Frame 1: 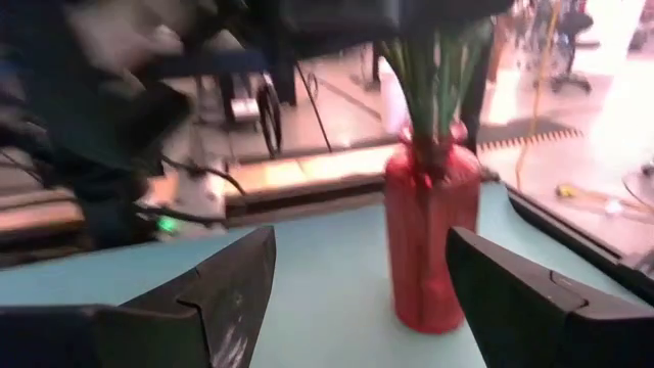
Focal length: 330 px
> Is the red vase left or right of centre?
right
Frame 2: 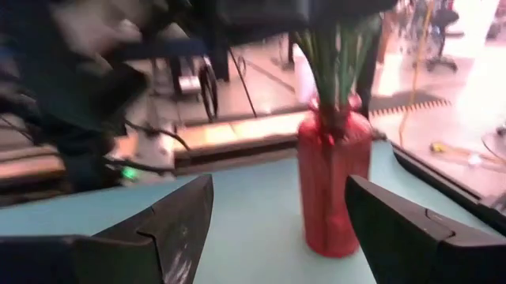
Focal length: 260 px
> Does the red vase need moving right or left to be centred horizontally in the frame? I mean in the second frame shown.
left
